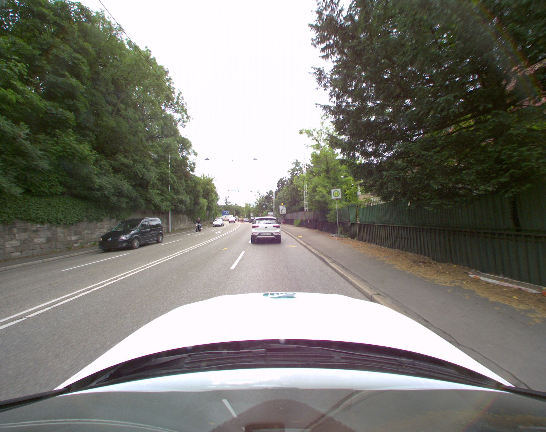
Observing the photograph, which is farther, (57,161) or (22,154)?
(57,161)

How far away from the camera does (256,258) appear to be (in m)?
7.50

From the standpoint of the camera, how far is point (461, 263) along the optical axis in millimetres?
4913

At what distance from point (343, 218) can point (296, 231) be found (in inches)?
292

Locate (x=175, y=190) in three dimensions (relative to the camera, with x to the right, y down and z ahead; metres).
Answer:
(-12.16, -2.89, 24.51)

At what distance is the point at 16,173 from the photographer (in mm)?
8582

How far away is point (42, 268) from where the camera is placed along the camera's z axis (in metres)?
7.60

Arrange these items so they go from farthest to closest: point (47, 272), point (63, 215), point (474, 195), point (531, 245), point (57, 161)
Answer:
point (63, 215), point (57, 161), point (47, 272), point (474, 195), point (531, 245)

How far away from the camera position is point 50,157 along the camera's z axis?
9.83m

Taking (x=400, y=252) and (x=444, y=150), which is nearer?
(x=444, y=150)

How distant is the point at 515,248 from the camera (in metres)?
3.79

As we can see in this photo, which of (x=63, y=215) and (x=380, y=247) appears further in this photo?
(x=63, y=215)

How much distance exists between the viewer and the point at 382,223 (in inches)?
328

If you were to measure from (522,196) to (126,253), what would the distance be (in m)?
13.8

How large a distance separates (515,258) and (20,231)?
17302 millimetres

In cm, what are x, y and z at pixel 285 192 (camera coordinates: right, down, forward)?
(161, -416, 3882)

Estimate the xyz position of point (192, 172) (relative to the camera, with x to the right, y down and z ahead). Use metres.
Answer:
(-13.12, -6.42, 31.64)

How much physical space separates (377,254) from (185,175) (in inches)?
1024

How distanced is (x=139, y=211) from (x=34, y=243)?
29.0ft

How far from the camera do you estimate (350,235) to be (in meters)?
11.6

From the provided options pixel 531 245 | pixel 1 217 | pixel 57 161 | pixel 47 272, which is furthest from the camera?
pixel 57 161

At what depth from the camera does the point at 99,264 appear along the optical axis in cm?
757

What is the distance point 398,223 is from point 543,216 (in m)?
3.96
